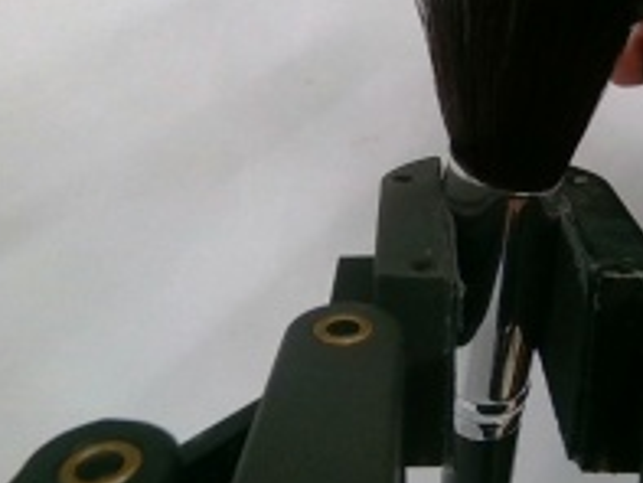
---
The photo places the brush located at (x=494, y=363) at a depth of 10 centimeters.
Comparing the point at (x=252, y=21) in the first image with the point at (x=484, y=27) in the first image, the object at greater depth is the point at (x=252, y=21) in the first image.
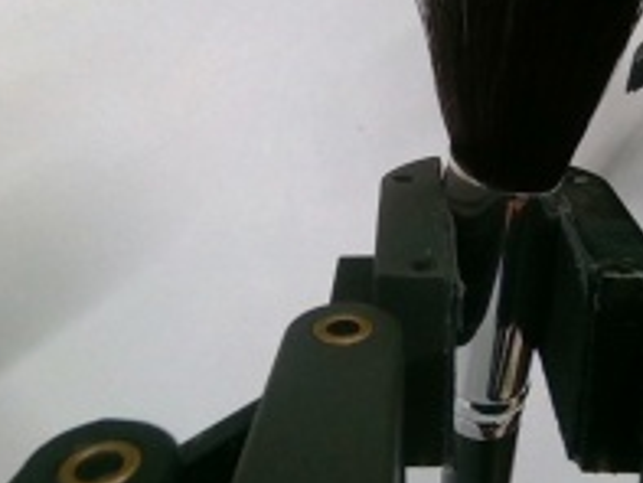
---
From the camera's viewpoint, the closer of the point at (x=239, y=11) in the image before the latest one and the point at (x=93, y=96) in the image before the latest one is the point at (x=93, y=96) in the image before the latest one.
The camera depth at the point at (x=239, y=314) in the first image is 23 centimeters.
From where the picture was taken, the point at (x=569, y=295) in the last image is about 8 centimeters away.
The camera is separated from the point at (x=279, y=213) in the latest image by 28 centimeters.
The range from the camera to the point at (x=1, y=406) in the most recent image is 21 centimeters.
